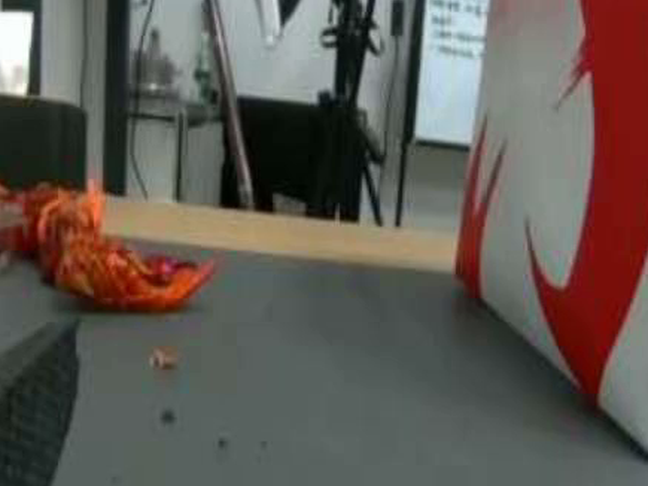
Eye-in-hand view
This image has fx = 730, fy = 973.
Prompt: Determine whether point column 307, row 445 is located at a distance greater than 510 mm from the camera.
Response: no

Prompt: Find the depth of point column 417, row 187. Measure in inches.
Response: 111.6 in

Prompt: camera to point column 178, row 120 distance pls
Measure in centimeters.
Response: 200.4 cm

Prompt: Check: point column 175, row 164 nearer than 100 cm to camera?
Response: no

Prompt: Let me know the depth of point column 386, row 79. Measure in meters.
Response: 2.676 m

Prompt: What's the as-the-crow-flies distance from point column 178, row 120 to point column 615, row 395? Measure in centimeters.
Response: 180.8 cm

